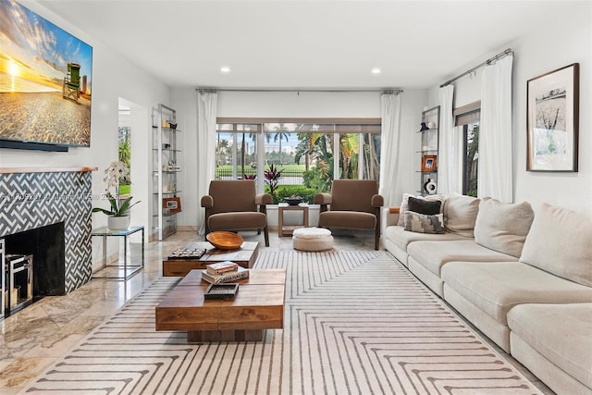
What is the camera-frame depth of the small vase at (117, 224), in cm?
413.7
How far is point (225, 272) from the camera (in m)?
2.905
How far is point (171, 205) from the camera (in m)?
6.514
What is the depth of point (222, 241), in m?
3.980
